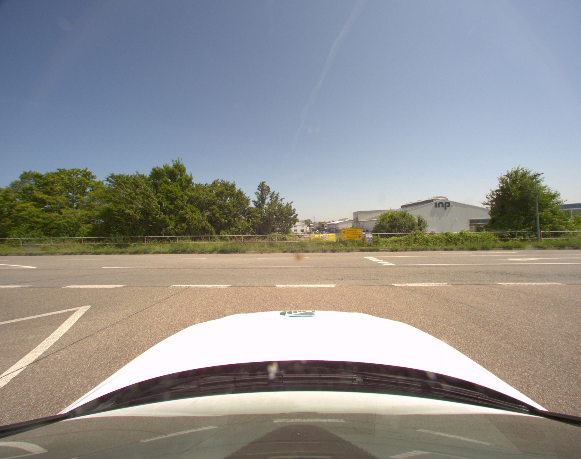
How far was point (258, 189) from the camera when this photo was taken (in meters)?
22.9

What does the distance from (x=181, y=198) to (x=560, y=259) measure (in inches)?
1079

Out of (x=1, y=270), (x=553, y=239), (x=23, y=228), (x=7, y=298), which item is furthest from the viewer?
(x=23, y=228)

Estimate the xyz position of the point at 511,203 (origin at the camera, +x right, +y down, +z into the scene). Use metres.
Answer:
(20.49, -2.28, 20.49)

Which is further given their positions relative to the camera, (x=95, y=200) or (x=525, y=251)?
(x=95, y=200)

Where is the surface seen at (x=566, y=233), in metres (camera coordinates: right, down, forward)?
(24.81, 0.51, 19.87)

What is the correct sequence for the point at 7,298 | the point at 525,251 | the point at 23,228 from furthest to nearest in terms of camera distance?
the point at 23,228 > the point at 525,251 > the point at 7,298

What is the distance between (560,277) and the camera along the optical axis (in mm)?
6419

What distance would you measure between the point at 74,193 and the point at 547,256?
44.0 meters

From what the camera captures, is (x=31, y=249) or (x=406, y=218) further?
(x=406, y=218)

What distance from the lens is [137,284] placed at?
6313mm

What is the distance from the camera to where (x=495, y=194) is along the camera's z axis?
869 inches

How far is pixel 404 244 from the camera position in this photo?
61.2ft

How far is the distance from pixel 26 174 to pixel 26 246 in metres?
10.1

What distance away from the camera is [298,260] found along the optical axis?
11.3 m

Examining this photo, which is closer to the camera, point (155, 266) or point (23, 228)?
point (155, 266)

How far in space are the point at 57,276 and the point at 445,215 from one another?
2422 inches

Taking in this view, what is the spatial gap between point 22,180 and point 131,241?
55.8ft

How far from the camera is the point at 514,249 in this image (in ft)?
52.1

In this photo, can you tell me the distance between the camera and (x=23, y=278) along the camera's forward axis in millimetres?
7504

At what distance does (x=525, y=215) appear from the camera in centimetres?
2041

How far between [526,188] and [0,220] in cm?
5058

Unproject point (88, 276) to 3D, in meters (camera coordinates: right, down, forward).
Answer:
(-7.32, 1.69, 7.74)
